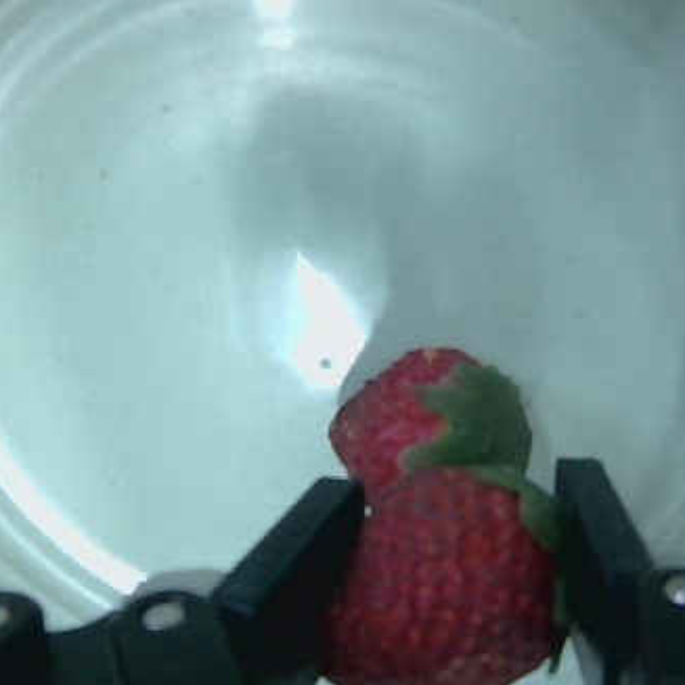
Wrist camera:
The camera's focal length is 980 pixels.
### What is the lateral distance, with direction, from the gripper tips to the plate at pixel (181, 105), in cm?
left: 4.4 cm

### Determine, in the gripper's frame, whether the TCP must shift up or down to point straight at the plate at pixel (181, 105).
up

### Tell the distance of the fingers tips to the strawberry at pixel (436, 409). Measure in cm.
1.9 cm

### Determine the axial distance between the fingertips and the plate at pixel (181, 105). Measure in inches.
0.4 in

